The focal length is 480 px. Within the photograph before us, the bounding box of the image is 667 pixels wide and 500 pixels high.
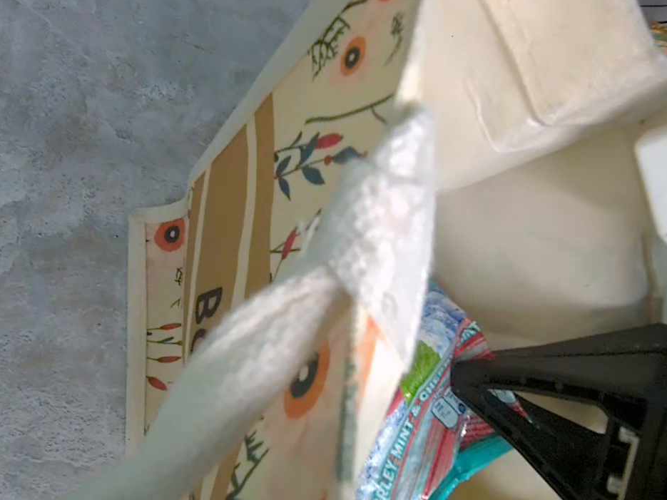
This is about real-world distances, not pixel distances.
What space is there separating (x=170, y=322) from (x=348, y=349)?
10.19 inches

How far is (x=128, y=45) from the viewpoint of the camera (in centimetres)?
38.0

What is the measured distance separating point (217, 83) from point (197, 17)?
6.0 centimetres

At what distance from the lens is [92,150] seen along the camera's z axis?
0.339 meters

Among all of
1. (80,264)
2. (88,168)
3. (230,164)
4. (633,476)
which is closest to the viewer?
(633,476)

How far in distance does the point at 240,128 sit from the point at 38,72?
21.9 cm

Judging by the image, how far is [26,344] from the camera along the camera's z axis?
0.282 m

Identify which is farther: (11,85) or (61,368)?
(11,85)

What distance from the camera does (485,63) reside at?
0.143 metres

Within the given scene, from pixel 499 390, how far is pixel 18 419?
0.868 feet

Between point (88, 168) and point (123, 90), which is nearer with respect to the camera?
point (88, 168)

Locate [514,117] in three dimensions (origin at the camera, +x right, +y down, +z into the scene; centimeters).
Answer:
(5.4, -3.6, 14.8)

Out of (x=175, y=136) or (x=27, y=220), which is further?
(x=175, y=136)

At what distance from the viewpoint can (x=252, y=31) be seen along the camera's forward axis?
43.8 centimetres

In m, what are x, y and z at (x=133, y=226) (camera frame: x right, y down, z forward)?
(-0.140, -0.014, 0.333)

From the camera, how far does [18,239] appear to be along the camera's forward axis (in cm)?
30.0

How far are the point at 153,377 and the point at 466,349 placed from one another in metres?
0.203

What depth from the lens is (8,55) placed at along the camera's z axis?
1.105 ft

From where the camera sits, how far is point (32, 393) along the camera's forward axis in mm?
275

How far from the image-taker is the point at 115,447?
0.283 m

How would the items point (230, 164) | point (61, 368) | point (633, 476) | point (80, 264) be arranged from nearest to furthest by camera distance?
1. point (633, 476)
2. point (230, 164)
3. point (61, 368)
4. point (80, 264)

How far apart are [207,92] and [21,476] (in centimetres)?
28.6

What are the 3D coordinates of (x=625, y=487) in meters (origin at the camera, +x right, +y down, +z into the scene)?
(0.096, 0.073, 0.155)
